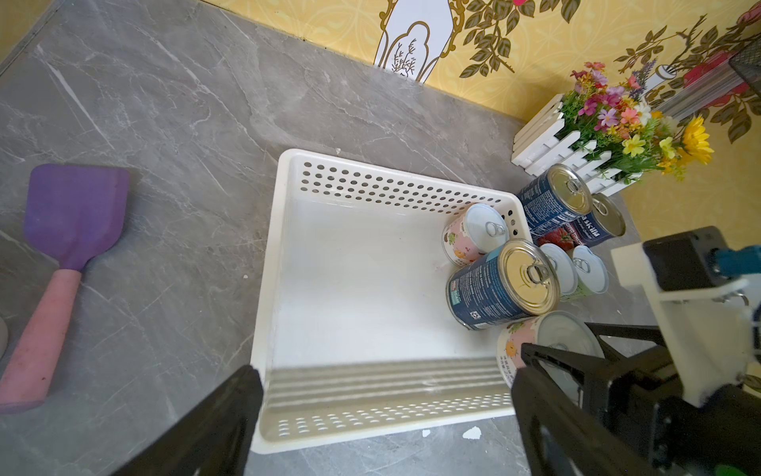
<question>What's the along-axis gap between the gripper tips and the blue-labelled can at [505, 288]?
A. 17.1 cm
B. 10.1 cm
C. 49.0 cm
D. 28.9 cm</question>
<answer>A. 17.1 cm</answer>
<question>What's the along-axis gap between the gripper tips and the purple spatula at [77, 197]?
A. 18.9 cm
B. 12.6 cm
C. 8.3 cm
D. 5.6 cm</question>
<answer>A. 18.9 cm</answer>
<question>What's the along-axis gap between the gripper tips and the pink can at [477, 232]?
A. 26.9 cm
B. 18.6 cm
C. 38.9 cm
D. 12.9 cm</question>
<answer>A. 26.9 cm</answer>
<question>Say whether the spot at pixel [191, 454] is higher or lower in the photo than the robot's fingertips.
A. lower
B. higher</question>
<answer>A. lower</answer>
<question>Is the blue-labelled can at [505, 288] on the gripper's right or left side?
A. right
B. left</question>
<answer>A. right</answer>
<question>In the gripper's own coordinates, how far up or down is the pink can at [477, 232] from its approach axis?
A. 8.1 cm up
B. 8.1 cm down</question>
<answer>B. 8.1 cm down</answer>
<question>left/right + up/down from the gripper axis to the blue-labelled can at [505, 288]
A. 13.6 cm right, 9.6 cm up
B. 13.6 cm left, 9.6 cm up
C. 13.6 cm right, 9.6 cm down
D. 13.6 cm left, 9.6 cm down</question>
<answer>C. 13.6 cm right, 9.6 cm down</answer>
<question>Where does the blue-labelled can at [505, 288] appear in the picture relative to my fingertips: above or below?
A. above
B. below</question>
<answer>A. above</answer>
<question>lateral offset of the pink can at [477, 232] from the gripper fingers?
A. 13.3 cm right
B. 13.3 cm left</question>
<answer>A. 13.3 cm right</answer>
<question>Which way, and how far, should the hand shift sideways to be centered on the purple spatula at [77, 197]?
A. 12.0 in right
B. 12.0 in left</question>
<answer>B. 12.0 in left</answer>
